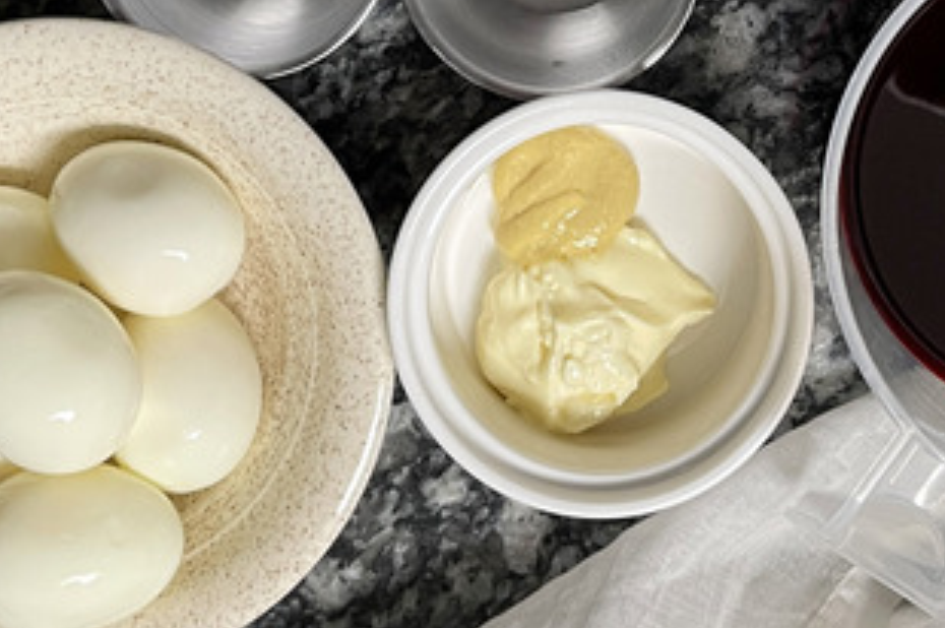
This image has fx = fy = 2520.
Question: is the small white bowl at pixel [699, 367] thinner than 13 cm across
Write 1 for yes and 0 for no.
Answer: 1

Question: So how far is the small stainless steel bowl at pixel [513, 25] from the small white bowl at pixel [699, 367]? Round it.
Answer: roughly 9 cm

